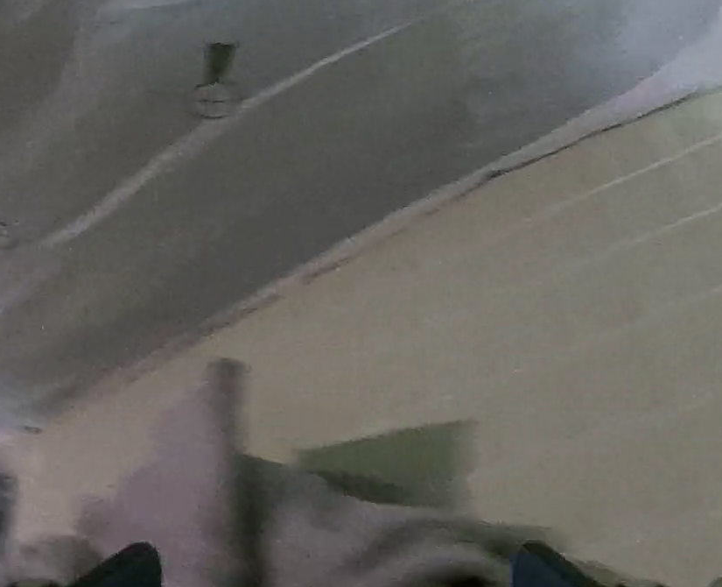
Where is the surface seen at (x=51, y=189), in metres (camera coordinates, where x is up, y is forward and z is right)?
(0.070, 0.376, -0.191)

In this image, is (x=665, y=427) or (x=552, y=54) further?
(x=552, y=54)

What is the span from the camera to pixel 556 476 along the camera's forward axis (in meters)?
0.235

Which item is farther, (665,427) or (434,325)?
(434,325)

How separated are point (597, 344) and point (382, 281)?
13.0 cm

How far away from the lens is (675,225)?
272 millimetres

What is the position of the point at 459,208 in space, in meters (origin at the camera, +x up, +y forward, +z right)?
(0.047, 0.355, 0.053)

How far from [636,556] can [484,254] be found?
0.169 meters

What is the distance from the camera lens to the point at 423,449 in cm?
27.7

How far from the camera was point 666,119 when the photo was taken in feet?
1.021

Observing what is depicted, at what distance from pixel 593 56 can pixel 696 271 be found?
14.3 cm

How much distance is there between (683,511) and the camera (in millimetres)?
198

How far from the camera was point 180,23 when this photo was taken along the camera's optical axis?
30.4 cm

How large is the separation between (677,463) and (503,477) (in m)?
0.069

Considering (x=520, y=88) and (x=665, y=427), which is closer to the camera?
(x=665, y=427)

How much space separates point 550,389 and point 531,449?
0.088 ft

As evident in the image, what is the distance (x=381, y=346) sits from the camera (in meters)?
0.326

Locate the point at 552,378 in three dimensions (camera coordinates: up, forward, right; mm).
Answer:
(-34, 261, 79)

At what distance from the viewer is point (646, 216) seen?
0.284 meters

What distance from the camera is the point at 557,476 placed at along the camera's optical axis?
0.234 meters

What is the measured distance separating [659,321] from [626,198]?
73 mm
